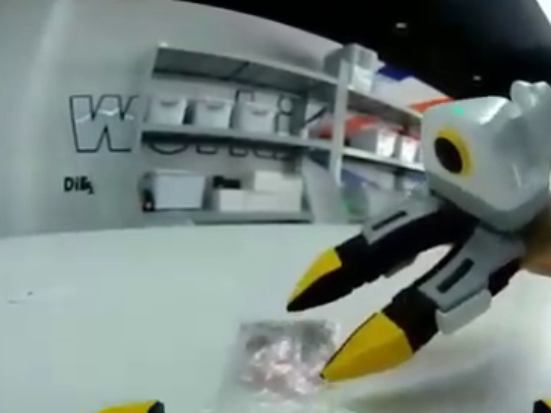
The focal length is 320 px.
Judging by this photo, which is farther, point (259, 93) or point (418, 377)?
point (259, 93)

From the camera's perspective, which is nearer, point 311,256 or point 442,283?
point 442,283

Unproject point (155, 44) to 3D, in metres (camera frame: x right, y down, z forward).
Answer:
(-0.900, -1.163, 1.960)

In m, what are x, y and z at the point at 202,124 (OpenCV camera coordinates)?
(-0.565, -0.619, 2.325)

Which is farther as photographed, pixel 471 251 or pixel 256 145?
pixel 256 145

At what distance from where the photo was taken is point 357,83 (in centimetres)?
270.5

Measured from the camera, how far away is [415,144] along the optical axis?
126.09 inches

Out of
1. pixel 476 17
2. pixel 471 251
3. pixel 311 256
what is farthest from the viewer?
pixel 476 17

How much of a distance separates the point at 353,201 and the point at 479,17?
8.209 ft

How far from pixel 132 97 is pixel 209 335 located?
107.70 inches

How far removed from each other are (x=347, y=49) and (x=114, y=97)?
2072 mm

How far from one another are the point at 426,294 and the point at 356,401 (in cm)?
7.5

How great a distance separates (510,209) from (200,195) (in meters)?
2.48

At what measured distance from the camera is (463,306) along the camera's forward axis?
13.3cm

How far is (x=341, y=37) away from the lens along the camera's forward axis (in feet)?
10.39

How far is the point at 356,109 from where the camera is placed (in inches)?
126.91

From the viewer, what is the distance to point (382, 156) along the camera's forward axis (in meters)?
2.94

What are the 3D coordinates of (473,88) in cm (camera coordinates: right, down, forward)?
(276.3, -192.1, 390.9)

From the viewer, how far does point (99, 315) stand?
269mm

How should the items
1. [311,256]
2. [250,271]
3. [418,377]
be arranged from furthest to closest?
[311,256], [250,271], [418,377]

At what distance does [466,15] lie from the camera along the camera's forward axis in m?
2.53

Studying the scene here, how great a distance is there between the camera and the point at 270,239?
77.8cm

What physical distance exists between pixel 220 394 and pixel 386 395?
0.10 m
